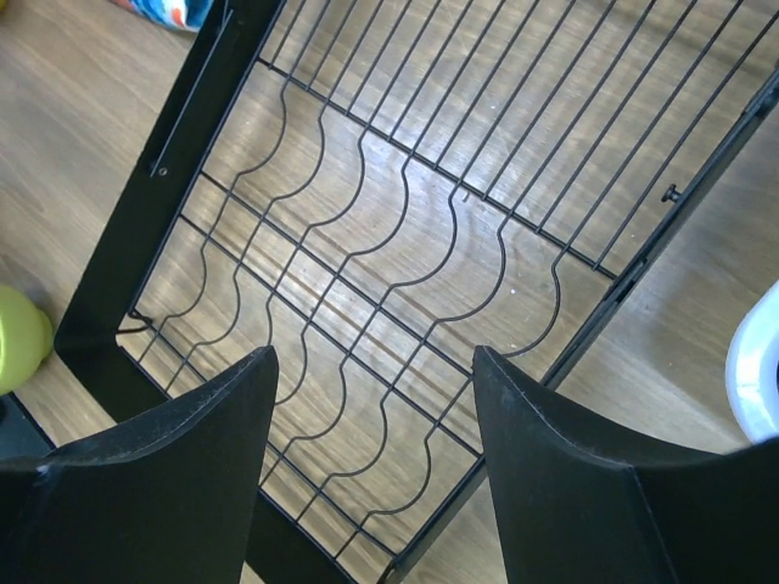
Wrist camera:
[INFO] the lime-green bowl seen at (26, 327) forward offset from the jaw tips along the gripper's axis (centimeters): 16.7
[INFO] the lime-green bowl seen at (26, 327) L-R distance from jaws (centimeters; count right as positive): -31.6
